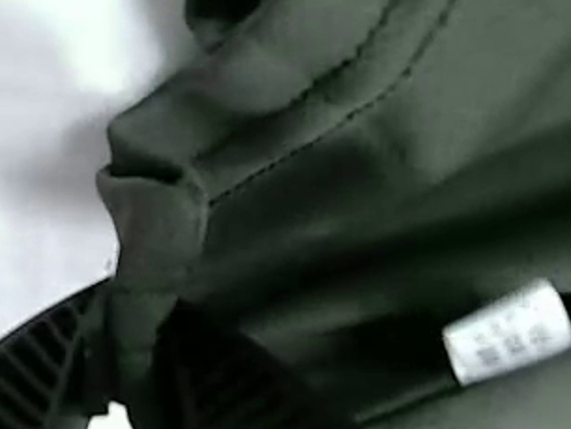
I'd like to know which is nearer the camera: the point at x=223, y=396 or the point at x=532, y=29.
The point at x=223, y=396
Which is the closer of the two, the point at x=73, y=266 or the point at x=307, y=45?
The point at x=307, y=45
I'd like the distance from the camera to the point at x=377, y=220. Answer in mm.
139 mm
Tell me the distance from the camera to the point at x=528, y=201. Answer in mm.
144 mm
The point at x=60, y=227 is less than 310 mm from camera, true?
Yep
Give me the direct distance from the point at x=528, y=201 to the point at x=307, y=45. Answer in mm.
50 mm
